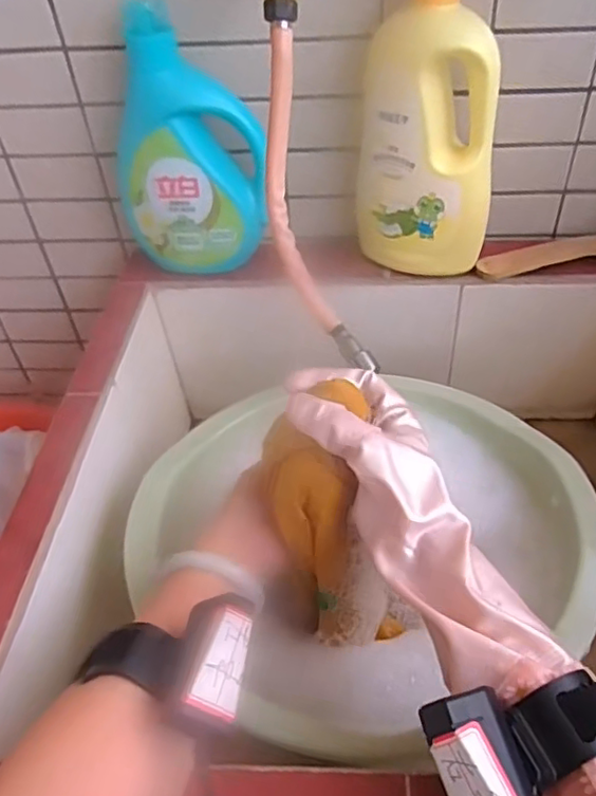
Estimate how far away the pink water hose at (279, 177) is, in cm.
51.1
